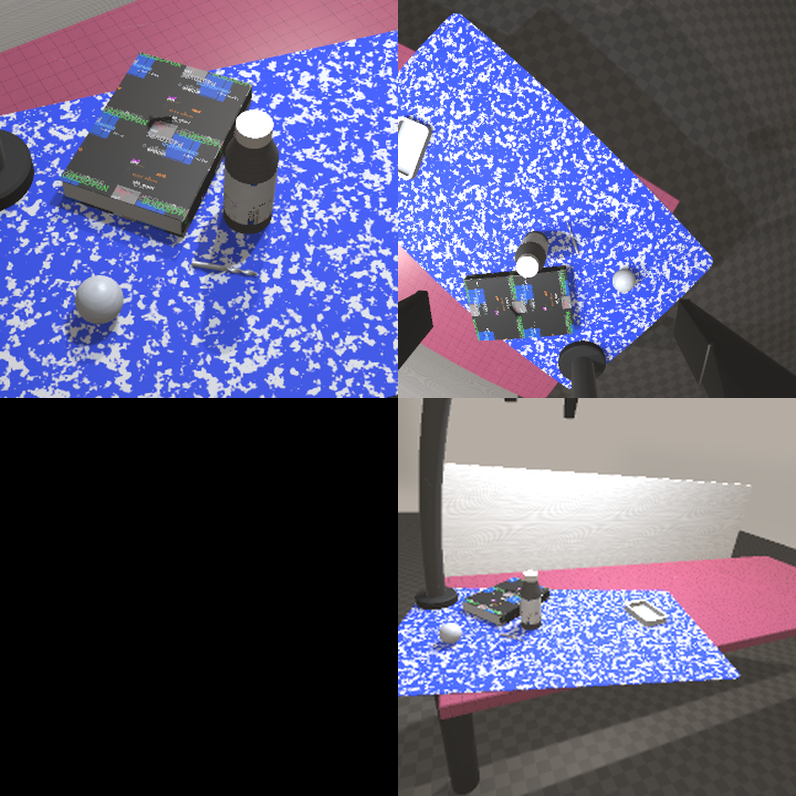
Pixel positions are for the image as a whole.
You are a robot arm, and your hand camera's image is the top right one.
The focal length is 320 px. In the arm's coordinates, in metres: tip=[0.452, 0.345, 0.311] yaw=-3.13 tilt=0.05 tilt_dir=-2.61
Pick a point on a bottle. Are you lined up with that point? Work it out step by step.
Bottle: pixel (532, 253)
Spot straight below the gripper: (561, 201)
Error right in the image ≈ -0.038 m
Error up in the image ≈ -0.059 m
Image right, in the arm's axes = (cos(yaw), sin(yaw)) = (cos(-3.13), sin(-3.13)) = (-1.000, -0.012)
Image up, in the arm's axes = (-sin(yaw), cos(yaw)) = (0.012, -1.000)
Move = error right × image right + error up × image up = -0.038 × (-1.000, -0.012) + (-0.059) × (0.012, -1.000) = (0.037, 0.059) m
New position = tip + move = (0.452, 0.345) + (0.037, 0.059) = (0.489, 0.404) m
Length of the move = √(0.037² + 0.059²) = 0.070 m
Lined up (within 0.02 m)? 0.070 ≥ 0.02, so no
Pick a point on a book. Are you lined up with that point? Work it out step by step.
Book: pixel (526, 300)
Spot straight below the gripper: (561, 201)
Error right in the image ≈ -0.057 m
Error up in the image ≈ -0.165 m
Image right, in the arm's axes = (cos(yaw), sin(yaw)) = (cos(-3.13), sin(-3.13)) = (-1.000, -0.012)
Image up, in the arm's axes = (-sin(yaw), cos(yaw)) = (0.012, -1.000)
Move = error right × image right + error up × image up = -0.057 × (-1.000, -0.012) + (-0.165) × (0.012, -1.000) = (0.055, 0.166) m
New position = tip + move = (0.452, 0.345) + (0.055, 0.166) = (0.507, 0.511) m
Length of the move = √(0.055² + 0.166²) = 0.175 m
Lined up (within 0.02 m)? 0.175 ≥ 0.02, so no
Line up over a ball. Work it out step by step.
Ball: pixel (624, 280)
Spot straight below the gripper: (561, 201)
Error right in the image ≈ 0.105 m
Error up in the image ≈ -0.124 m
Image right, in the arm's axes = (cos(yaw), sin(yaw)) = (cos(-3.13), sin(-3.13)) = (-1.000, -0.012)
Image up, in the arm's axes = (-sin(yaw), cos(yaw)) = (0.012, -1.000)
Move = error right × image right + error up × image up = 0.105 × (-1.000, -0.012) + (-0.124) × (0.012, -1.000) = (-0.106, 0.123) m
New position = tip + move = (0.452, 0.345) + (-0.106, 0.123) = (0.346, 0.468) m
Length of the move = √((-0.106)² + 0.123²) = 0.162 m
Lined up before the move (within 0.02 m)? 0.162 ≥ 0.02, so no
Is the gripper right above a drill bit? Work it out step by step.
Drill bit: pixel (573, 239)
Spot straight below the gripper: (561, 201)
Error right in the image ≈ 0.021 m
Error up in the image ≈ -0.063 m
Image right, in the arm's axes = (cos(yaw), sin(yaw)) = (cos(-3.13), sin(-3.13)) = (-1.000, -0.012)
Image up, in the arm's axes = (-sin(yaw), cos(yaw)) = (0.012, -1.000)
Move = error right × image right + error up × image up = 0.021 × (-1.000, -0.012) + (-0.063) × (0.012, -1.000) = (-0.022, 0.063) m
New position = tip + move = (0.452, 0.345) + (-0.022, 0.063) = (0.430, 0.408) m
Length of the move = √((-0.022)² + 0.063²) = 0.067 m
Lined up (within 0.02 m)? 0.067 ≥ 0.02, so no
